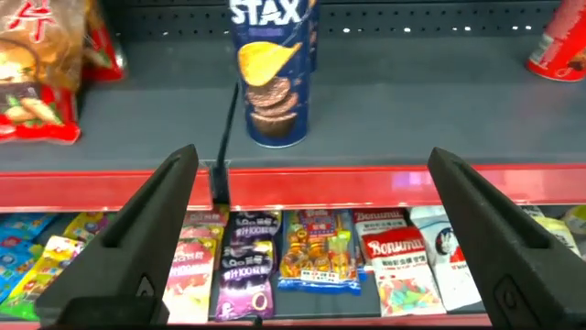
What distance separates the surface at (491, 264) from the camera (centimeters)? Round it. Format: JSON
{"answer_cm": 9}
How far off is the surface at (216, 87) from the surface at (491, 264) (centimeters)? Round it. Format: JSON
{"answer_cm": 35}
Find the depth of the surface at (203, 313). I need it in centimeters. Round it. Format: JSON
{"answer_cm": 58}
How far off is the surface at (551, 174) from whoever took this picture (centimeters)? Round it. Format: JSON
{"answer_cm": 27}
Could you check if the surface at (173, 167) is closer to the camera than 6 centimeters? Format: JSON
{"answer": false}
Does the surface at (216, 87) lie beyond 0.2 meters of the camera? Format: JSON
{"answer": true}
